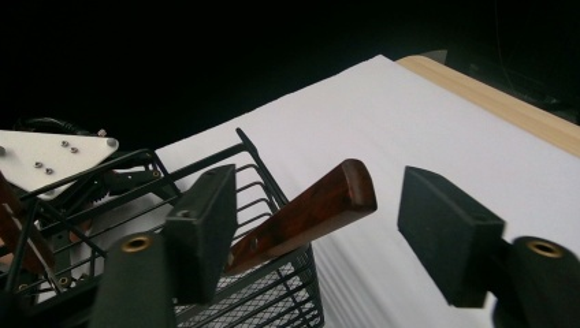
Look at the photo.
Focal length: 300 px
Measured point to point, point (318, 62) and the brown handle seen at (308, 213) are 39.0 inches apart.
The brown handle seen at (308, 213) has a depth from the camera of 3.8 inches.
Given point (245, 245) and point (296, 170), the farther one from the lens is point (296, 170).
